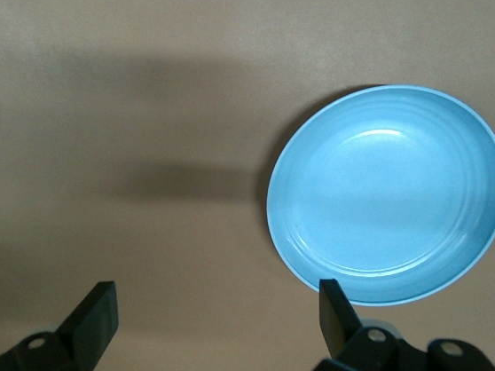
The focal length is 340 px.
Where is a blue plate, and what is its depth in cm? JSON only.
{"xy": [386, 193], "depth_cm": 30.5}
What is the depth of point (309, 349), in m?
0.356
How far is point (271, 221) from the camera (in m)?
0.293
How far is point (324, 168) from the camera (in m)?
0.301
